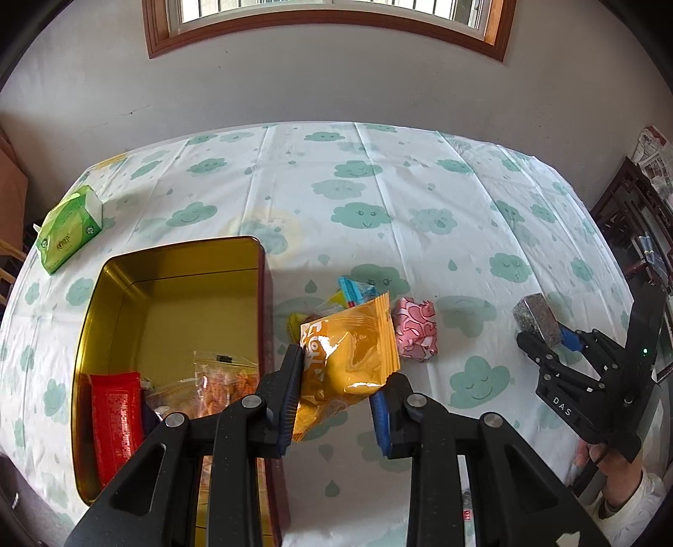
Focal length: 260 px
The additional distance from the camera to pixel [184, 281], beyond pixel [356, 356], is 137 millimeters.
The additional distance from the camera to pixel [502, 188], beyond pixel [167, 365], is 169 millimeters.
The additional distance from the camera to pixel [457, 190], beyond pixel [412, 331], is 147 millimeters.
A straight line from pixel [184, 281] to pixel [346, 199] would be 209 millimeters long.
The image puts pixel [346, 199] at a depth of 305 millimeters.
